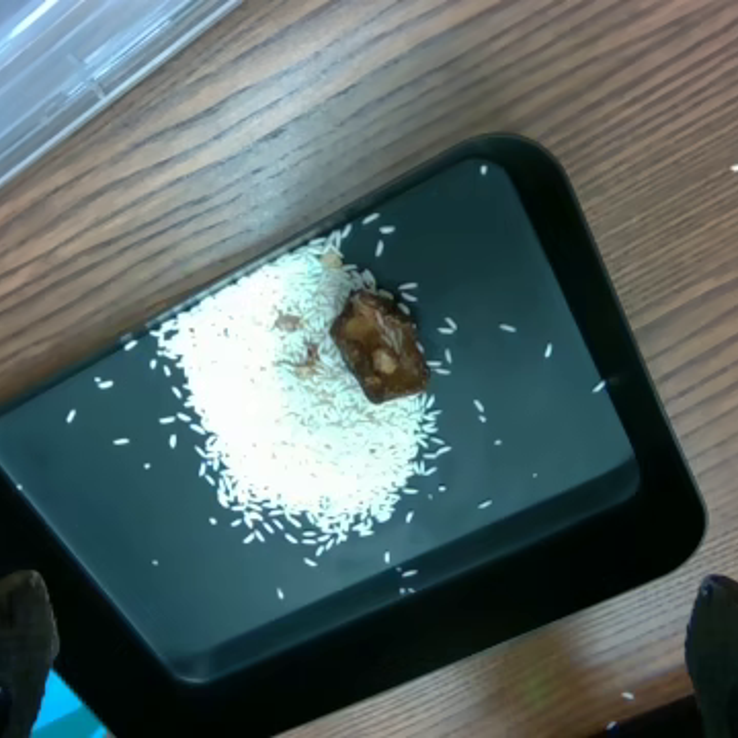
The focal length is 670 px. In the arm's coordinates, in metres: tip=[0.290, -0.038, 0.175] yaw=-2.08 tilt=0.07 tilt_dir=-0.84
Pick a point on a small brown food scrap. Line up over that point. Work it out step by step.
Small brown food scrap: at (376, 337)
Going straight down, the gripper lands at: (359, 303)
Error right in the picture: about 0.005 m
Error up in the picture: about -0.012 m
Picture right, in the arm's axes = (cos(yaw), sin(yaw)) = (cos(-2.08), sin(-2.08)) = (-0.487, -0.873)
Picture up, in the arm's axes = (-sin(yaw), cos(yaw)) = (0.873, -0.487)
Move = error right * picture right + error up * picture up = 0.005 * (-0.487, -0.873) + (-0.012) * (0.873, -0.487) = (-0.013, 0.001) m
Goal = tip + move = (0.290, -0.038) + (-0.013, 0.001) = (0.277, -0.037) m
Length of the move = sqrt((-0.013)^2 + 0.001^2) = 0.013 m
Lined up already (within 0.02 m)? 0.013 < 0.02, so yes
